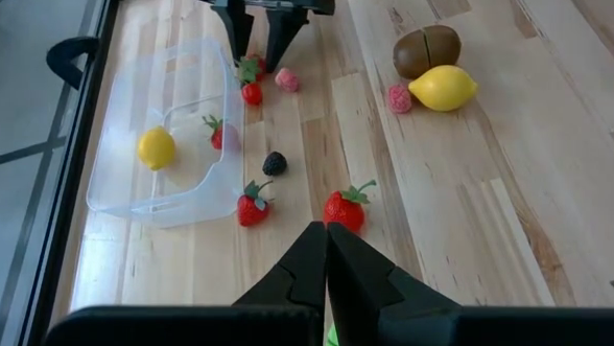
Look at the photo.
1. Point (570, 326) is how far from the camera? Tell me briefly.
I'd say 0.035 meters.
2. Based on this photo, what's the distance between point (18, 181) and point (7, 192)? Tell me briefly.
Looks like 0.080 meters.
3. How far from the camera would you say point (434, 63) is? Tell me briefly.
About 0.336 meters from the camera.
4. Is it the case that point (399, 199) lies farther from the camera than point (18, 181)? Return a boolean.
false
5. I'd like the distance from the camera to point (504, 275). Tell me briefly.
Estimated at 0.262 meters.
